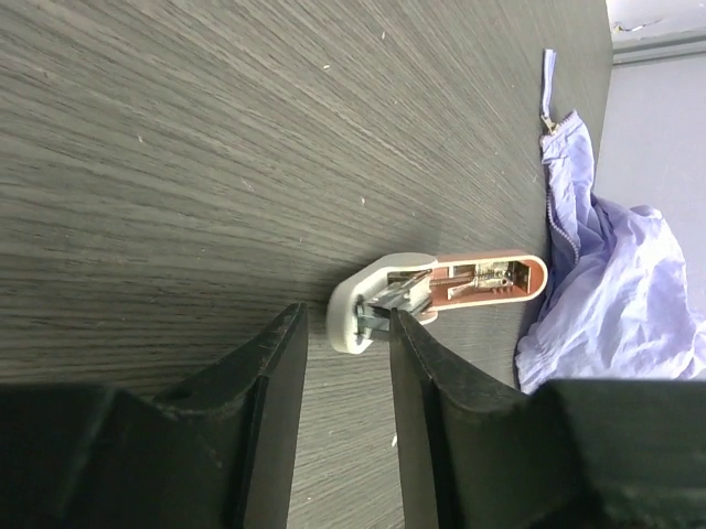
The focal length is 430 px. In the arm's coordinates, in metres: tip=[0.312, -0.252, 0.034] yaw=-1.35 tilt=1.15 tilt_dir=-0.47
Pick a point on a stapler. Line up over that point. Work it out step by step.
Stapler: pixel (423, 285)
Going straight down, the gripper lands at: (303, 308)
Offset right in the picture ≈ 0.045 m
Offset up in the picture ≈ 0.005 m
Picture right, in the arm's axes = (cos(yaw), sin(yaw)) = (cos(-1.35), sin(-1.35)) = (0.219, -0.976)
Picture up, in the arm's axes = (-sin(yaw), cos(yaw)) = (0.976, 0.219)
Move = offset right × picture right + offset up × picture up = 0.045 × (0.219, -0.976) + 0.005 × (0.976, 0.219) = (0.015, -0.043) m
Target = tip + move = (0.312, -0.252) + (0.015, -0.043) = (0.327, -0.295) m
Length of the move = √(0.015² + (-0.043)²) = 0.046 m
Lined up before the move (within 0.02 m)? 0.046 ≥ 0.02, so no
